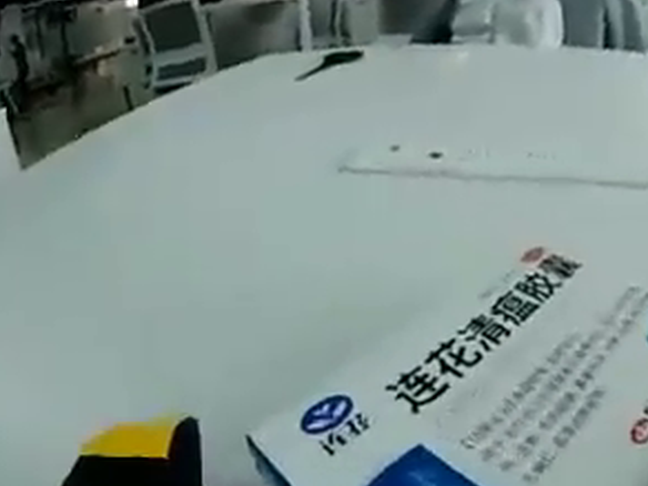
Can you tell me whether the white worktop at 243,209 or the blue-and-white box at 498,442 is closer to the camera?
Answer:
Looks like the blue-and-white box.
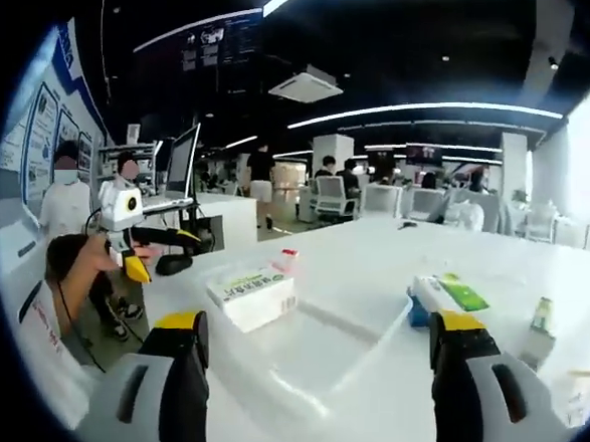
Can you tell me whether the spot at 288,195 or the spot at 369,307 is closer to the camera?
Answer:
Looks like the spot at 369,307.
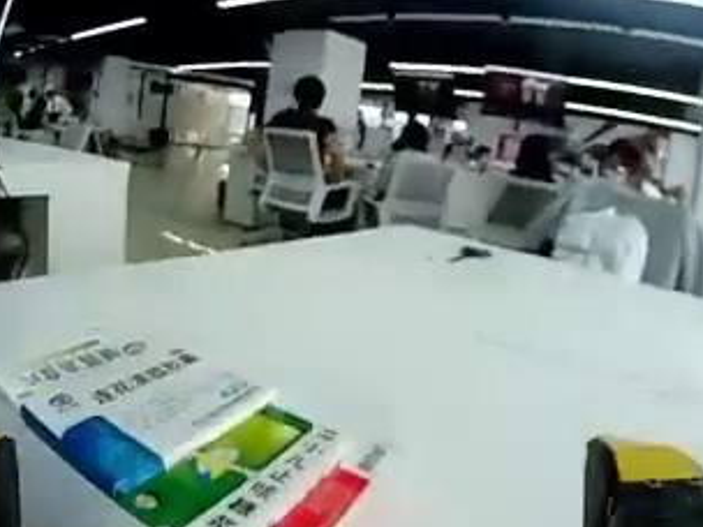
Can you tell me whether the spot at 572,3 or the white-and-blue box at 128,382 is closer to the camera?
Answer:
Looks like the white-and-blue box at 128,382.
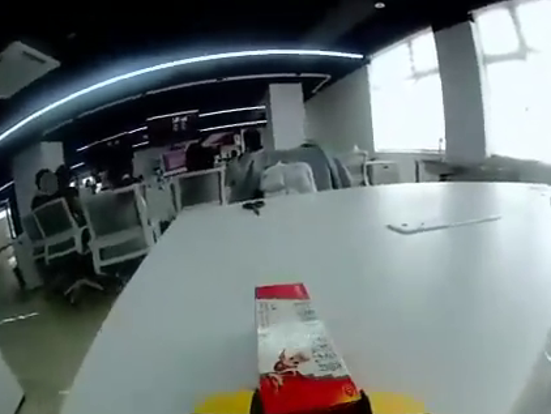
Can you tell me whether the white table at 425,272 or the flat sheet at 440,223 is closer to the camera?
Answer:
Looks like the white table.
